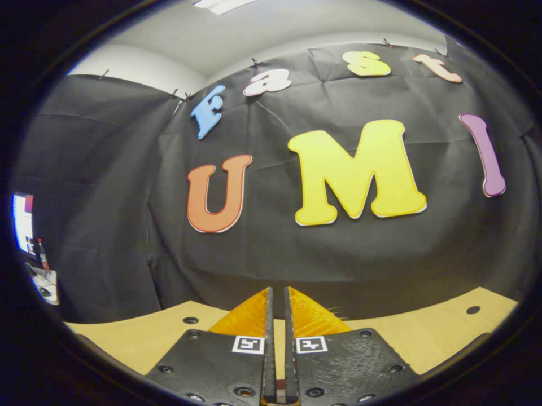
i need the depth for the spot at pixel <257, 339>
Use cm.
Roughly 6.2 centimetres.
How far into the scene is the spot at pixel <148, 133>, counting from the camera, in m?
0.828 metres from the camera.
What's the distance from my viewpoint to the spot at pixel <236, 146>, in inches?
I'd estimate 25.5 inches.
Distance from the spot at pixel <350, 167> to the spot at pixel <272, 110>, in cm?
approx 39.7 centimetres
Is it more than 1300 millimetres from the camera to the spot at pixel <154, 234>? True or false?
False.
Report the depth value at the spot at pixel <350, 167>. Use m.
The depth is 0.442 metres.
